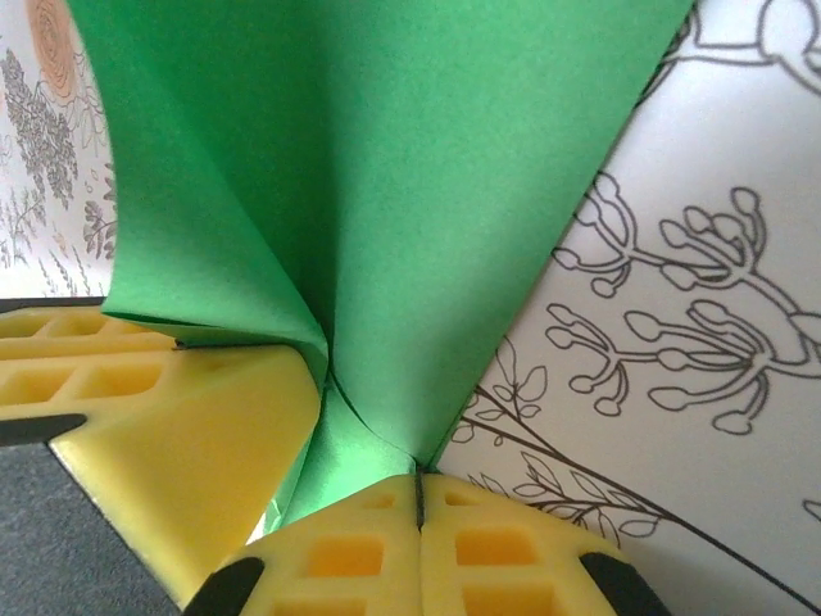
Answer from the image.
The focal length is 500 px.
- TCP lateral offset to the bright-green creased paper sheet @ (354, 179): Left: 10 millimeters
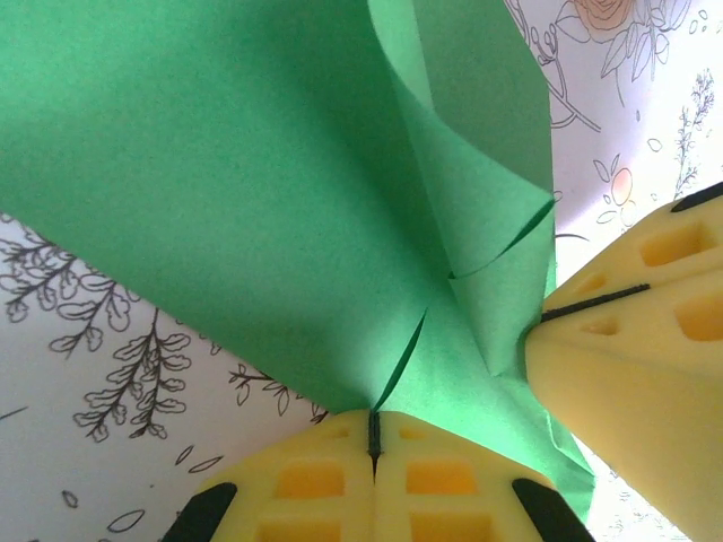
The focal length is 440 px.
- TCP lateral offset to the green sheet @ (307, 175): Left: 13 millimeters
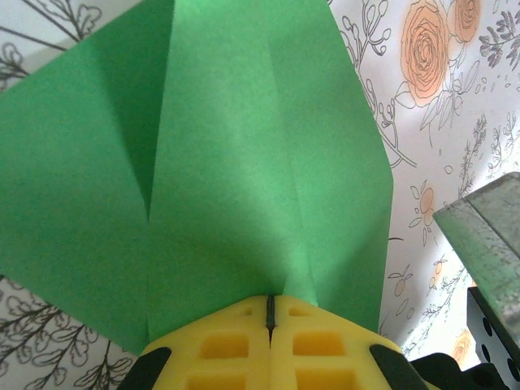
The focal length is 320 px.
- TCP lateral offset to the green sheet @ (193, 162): Left: 17 millimeters
